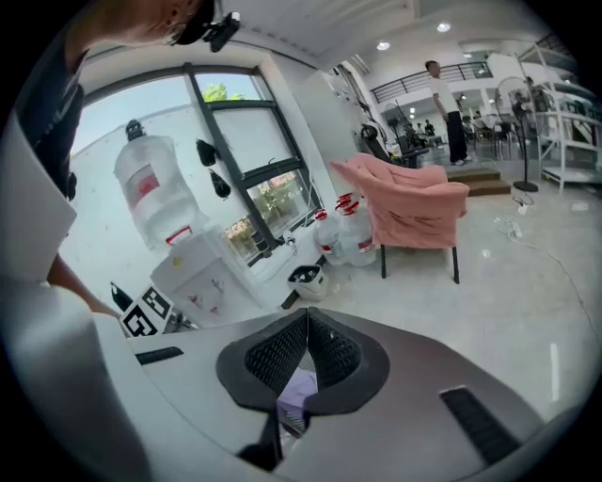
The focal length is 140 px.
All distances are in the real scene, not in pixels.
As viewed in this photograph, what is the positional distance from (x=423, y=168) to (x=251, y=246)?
63.18 inches

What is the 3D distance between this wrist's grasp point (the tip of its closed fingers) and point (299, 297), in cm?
117.2

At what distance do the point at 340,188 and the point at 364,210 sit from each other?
2.241ft

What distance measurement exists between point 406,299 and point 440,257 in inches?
18.10

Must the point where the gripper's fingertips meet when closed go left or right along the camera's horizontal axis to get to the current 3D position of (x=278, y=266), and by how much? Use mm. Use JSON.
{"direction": "left", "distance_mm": 230}

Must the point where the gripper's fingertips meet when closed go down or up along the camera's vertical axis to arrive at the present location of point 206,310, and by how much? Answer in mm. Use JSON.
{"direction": "down", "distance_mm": 232}

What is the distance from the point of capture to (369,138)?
1274mm

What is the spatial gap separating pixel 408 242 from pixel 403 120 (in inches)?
193.81

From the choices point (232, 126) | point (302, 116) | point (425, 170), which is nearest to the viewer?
point (425, 170)

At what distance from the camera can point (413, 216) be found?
0.632 m

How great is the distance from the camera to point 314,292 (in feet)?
3.277

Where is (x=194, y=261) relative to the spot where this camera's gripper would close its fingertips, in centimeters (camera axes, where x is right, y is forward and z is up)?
(-38.7, 29.9, -2.3)

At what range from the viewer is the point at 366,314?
0.788 metres

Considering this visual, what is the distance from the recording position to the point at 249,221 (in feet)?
4.177

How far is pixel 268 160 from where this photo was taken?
137.5cm

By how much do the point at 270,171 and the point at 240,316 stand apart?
1.343 meters

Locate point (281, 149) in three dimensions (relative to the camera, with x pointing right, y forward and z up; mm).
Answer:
(-327, 1503, 1063)

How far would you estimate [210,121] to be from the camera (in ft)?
2.882

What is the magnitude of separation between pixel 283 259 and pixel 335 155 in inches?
47.91

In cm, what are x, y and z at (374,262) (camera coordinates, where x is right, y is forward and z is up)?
(56.3, 115.1, -20.0)

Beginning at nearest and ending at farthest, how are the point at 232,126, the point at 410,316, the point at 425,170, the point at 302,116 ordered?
the point at 410,316 < the point at 425,170 < the point at 232,126 < the point at 302,116

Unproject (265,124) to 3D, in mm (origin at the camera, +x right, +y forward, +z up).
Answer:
(-501, 1335, 1312)

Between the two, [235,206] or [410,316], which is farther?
[235,206]

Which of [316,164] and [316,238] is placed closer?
[316,238]

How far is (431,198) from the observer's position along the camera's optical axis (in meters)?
0.518

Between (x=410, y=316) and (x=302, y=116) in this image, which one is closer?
(x=410, y=316)

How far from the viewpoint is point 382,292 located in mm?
871
